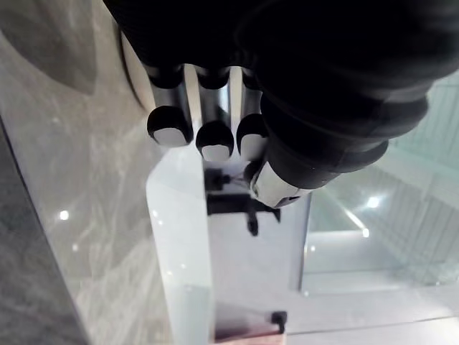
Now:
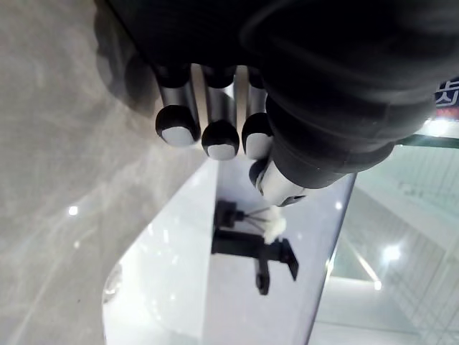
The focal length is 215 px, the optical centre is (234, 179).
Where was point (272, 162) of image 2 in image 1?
on the gripper
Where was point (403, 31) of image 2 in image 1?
on the gripper
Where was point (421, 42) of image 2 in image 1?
on the gripper
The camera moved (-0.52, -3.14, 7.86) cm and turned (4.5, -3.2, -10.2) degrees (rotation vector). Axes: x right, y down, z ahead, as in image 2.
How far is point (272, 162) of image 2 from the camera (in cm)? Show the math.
In image 1: it moves with the camera, so can't triangulate
Depth by eye ≈ 9.3 cm
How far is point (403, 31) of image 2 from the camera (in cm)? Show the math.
In image 1: it moves with the camera, so can't triangulate
Depth by eye ≈ 3.8 cm
